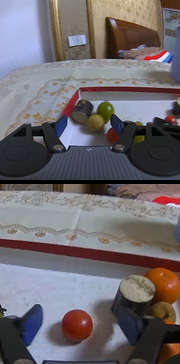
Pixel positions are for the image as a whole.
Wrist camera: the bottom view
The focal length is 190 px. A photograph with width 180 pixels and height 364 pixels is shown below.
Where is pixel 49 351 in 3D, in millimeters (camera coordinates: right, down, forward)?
(-33, 65, 151)

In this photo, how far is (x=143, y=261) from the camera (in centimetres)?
21.8

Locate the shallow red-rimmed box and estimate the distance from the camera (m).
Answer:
(76, 251), 0.220 m

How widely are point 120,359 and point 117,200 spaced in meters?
0.466

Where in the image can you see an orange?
[163, 285]

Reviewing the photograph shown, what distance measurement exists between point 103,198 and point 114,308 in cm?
40.7

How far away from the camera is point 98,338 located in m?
0.166

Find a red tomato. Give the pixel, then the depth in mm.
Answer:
(77,325), 152 mm

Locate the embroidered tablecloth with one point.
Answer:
(34, 218)

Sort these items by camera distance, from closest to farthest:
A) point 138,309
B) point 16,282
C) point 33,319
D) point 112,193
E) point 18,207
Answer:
1. point 33,319
2. point 138,309
3. point 16,282
4. point 18,207
5. point 112,193

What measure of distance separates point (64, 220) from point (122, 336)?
27.1 centimetres

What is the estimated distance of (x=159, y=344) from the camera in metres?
0.072

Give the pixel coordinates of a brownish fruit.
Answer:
(162,311)

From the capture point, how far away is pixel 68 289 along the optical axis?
0.211 meters

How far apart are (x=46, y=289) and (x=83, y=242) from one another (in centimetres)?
11.9

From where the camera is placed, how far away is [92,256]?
0.221 meters

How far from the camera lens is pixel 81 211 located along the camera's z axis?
16.37 inches

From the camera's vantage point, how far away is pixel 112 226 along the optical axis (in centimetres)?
36.3

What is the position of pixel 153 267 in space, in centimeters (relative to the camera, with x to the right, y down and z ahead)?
(7.4, -0.8, 22.0)

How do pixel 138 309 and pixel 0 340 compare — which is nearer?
pixel 0 340

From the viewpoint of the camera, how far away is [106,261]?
22.2 centimetres

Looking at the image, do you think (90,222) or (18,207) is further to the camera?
(18,207)
